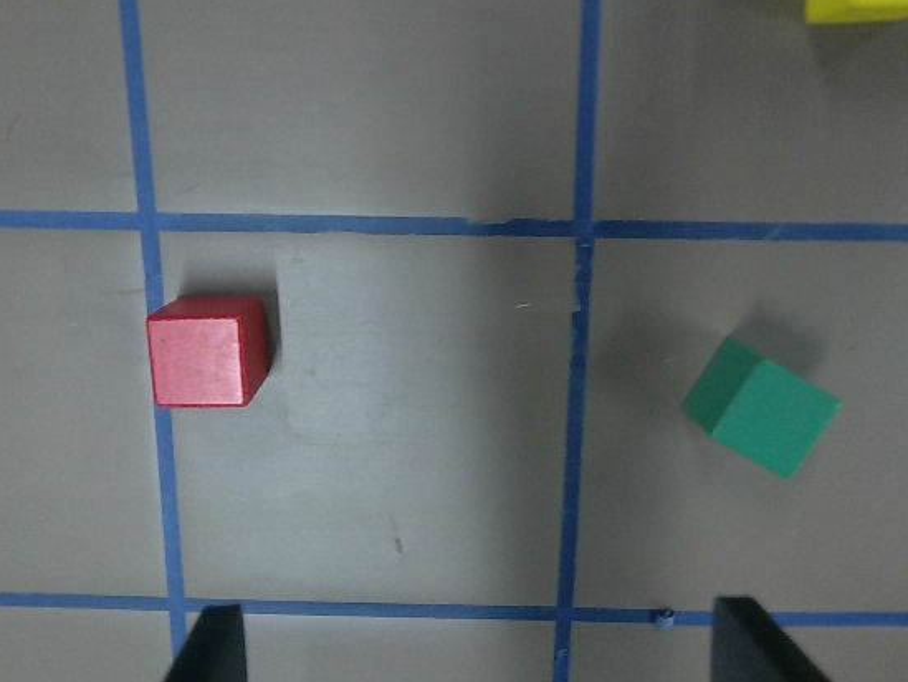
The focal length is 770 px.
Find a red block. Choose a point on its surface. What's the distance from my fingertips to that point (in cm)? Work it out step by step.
Where the fingertips would meet: at (472, 617), depth ≈ 16.0 cm
Red block: at (207, 343), depth ≈ 38.1 cm
Ahead = object depth − fingertip depth = 38.1 − 16.0 = 22.1 cm
Right of the fingertips ≈ -11.5 cm
Down from the fingertips ≈ -5.7 cm
Distance = √(ahead² + right² + down²) = √(22.1² + (-11.5)² + (-5.7)²) = 25.6 cm
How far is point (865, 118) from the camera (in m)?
0.402
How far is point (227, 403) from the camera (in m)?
0.389
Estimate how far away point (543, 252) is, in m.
0.420
